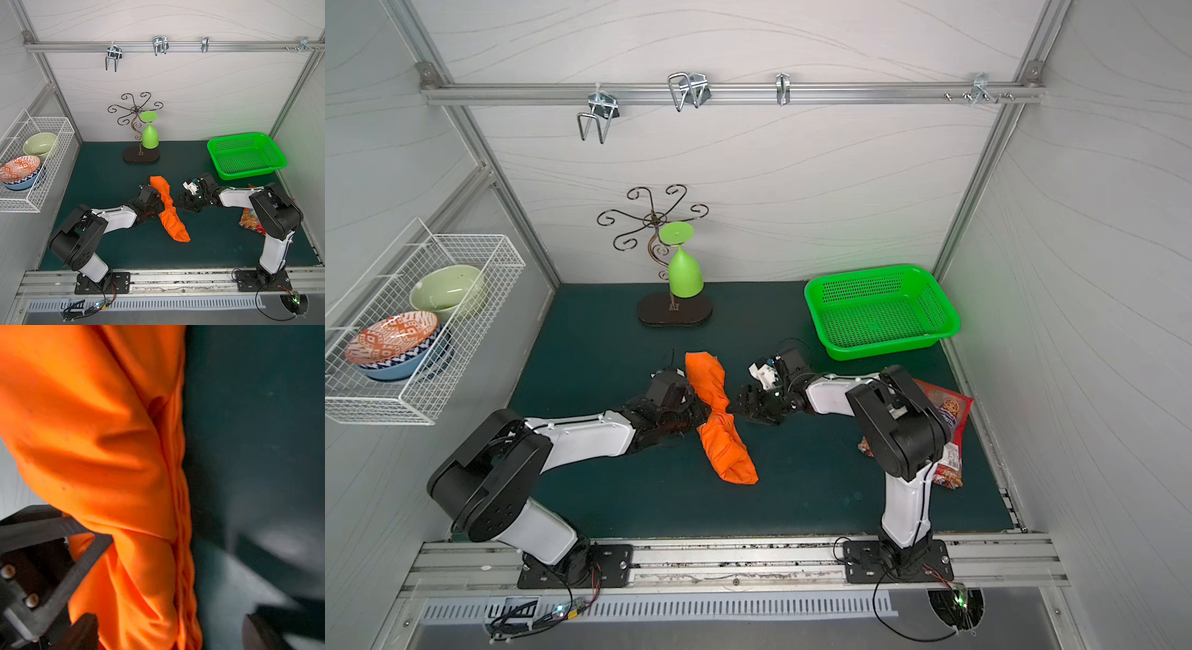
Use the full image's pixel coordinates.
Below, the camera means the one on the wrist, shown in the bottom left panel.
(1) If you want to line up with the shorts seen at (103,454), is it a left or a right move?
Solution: Left.
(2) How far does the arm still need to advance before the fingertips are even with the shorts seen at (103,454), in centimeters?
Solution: 2 cm.
